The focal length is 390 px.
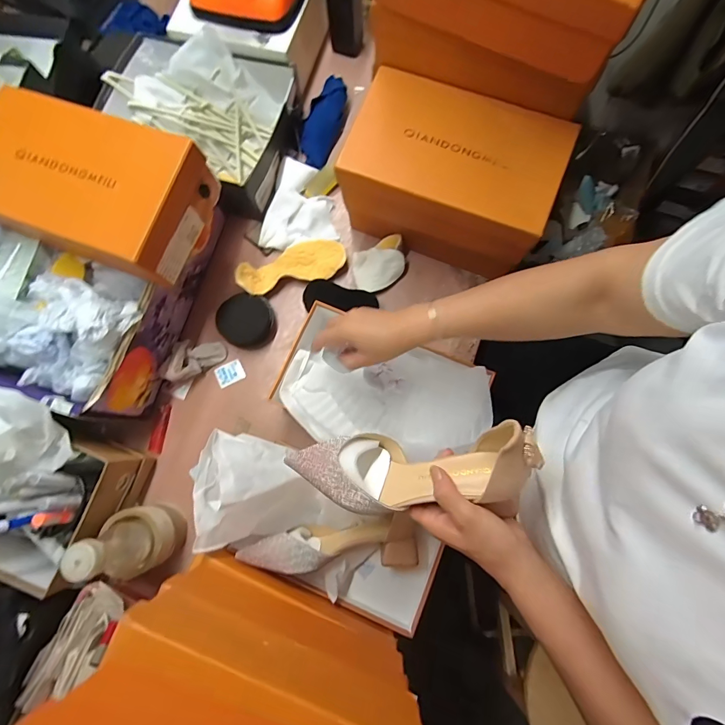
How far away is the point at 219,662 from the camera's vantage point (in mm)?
342

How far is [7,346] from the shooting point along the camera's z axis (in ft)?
1.815

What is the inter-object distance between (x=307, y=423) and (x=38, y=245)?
1.599ft

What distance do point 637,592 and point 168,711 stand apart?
34.6cm

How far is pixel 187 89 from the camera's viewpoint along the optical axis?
72.5 cm

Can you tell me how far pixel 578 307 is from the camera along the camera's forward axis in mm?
388

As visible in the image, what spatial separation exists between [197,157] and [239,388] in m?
0.346

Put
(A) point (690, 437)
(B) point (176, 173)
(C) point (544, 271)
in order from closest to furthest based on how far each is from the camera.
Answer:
(A) point (690, 437) < (C) point (544, 271) < (B) point (176, 173)

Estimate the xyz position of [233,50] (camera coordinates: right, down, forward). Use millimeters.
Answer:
(-224, -541, 679)

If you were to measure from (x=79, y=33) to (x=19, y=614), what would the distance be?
1051mm

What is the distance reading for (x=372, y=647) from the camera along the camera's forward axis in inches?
18.55

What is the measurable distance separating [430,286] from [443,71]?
30.0cm

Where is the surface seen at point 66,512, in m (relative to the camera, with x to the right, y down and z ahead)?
(-0.387, 0.196, 0.512)

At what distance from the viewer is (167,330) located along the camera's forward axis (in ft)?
2.102

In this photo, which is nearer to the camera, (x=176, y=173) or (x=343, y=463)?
(x=343, y=463)

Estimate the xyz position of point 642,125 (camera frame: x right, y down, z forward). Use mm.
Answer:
(718, -608, 1003)

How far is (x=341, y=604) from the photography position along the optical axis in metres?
0.553

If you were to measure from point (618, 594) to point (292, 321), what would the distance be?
56.1 centimetres

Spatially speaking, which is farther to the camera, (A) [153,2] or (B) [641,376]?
(A) [153,2]

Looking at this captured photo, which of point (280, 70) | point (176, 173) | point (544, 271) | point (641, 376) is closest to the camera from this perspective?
point (641, 376)

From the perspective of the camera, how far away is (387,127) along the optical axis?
0.530m

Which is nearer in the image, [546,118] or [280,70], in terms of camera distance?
[546,118]

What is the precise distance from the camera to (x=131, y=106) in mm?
686
